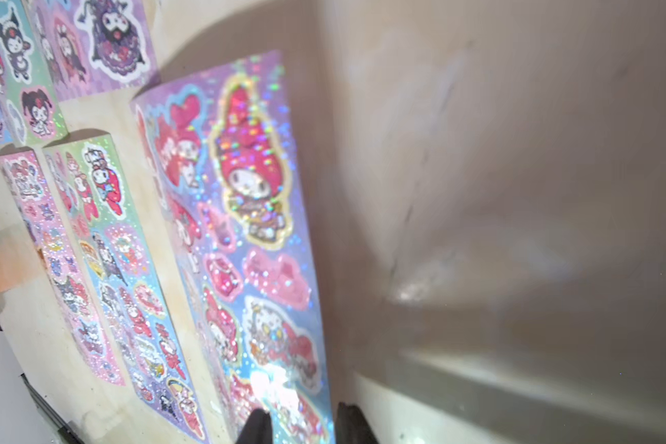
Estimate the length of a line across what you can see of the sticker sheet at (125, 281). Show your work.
Real size ≈ 16.9 cm
Edge pixels: (75, 141), (178, 428)
Size in the image = √((178 − 75)² + (428 − 141)²) = 305 px
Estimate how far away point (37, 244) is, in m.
0.251
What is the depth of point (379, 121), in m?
0.073
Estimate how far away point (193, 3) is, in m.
0.092
